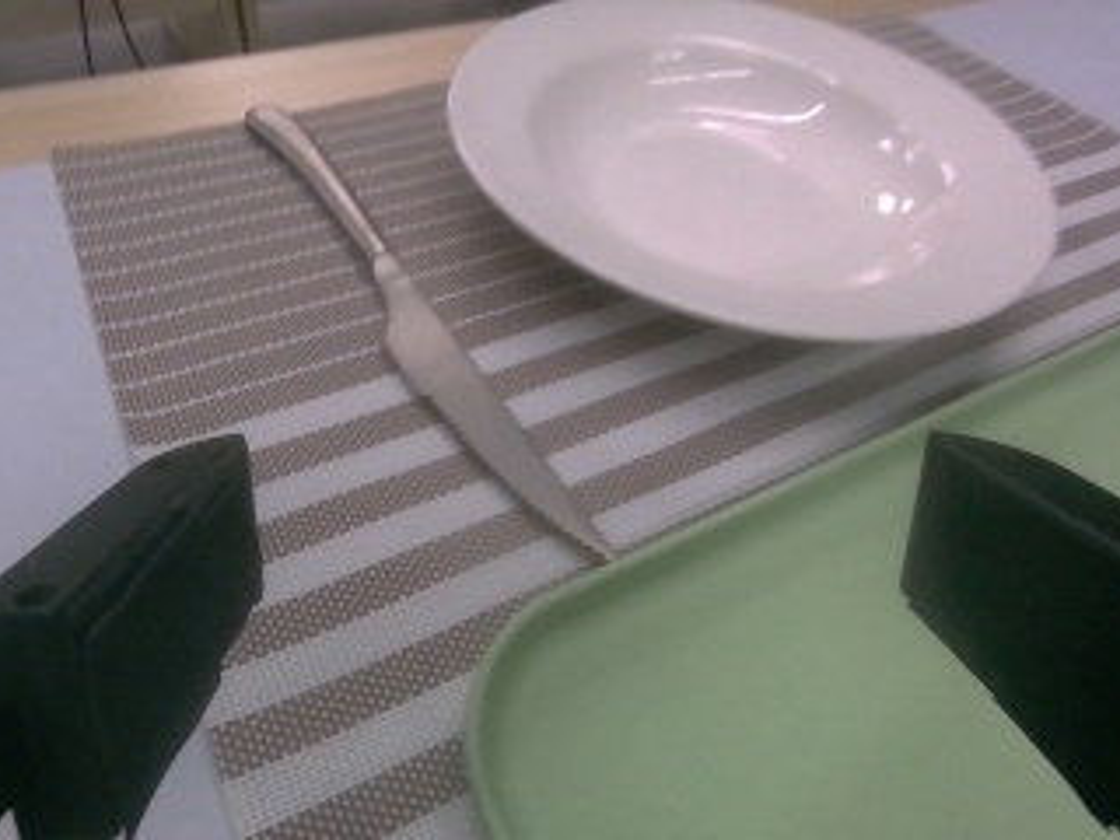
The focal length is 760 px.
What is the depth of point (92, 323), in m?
0.227
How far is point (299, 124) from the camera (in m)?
0.295
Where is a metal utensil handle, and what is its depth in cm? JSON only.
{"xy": [267, 120], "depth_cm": 29.4}
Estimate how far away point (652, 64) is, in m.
0.315
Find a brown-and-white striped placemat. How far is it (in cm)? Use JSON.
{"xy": [680, 411], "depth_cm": 22.6}
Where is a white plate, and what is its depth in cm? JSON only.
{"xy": [740, 162], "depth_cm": 30.6}
